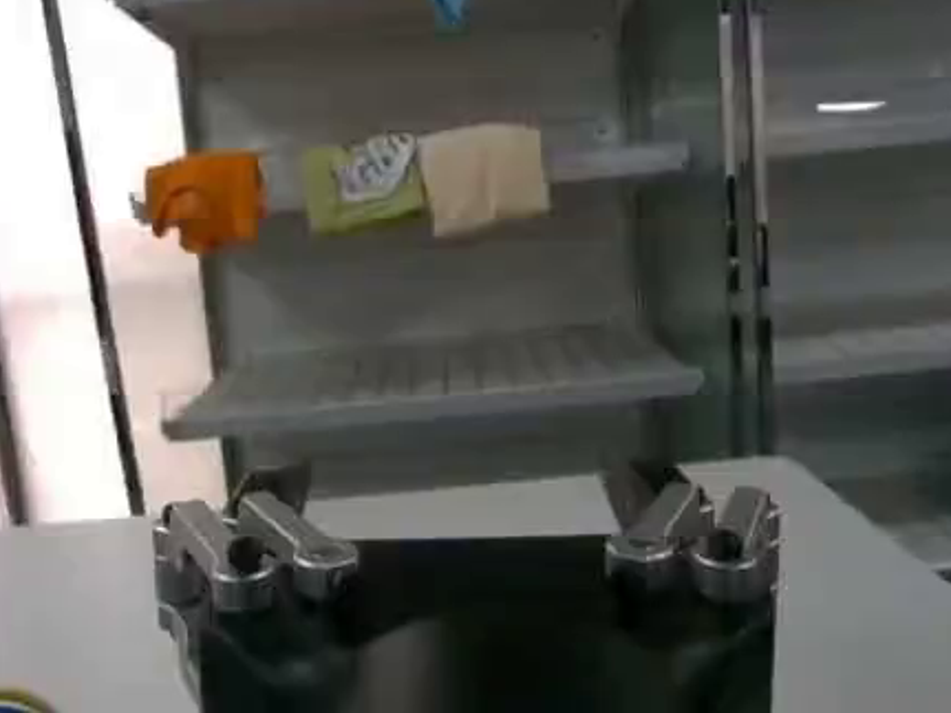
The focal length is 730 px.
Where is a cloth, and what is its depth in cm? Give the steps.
Position in the image: (482, 162)
Endpoints: (426, 187), (541, 168)
Size in pixels = √((541 - 426)² + (187 - 168)²) = 117 px
Real size ≈ 18.4 cm
Distance from the camera = focal length × real size / size in pixels = 730 × 18.4 / 117 = 114.8 cm
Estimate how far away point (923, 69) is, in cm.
147.7
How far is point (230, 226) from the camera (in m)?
1.16
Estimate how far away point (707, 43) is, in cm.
106.7
